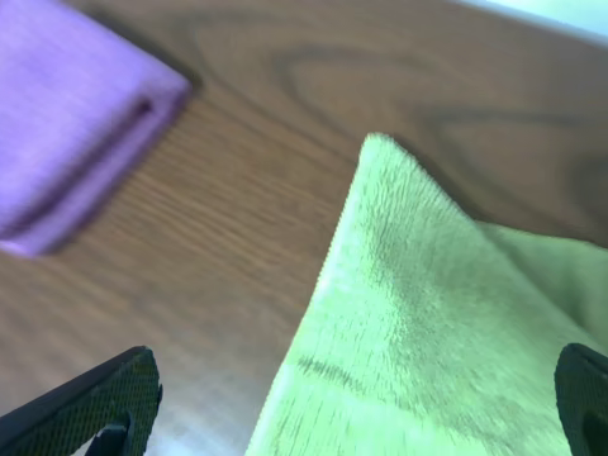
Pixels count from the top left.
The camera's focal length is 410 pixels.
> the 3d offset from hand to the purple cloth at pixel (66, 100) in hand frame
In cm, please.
left 16.5 cm, up 4.0 cm, forward 17.1 cm
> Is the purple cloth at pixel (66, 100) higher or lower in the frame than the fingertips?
higher
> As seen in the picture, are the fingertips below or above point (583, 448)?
above
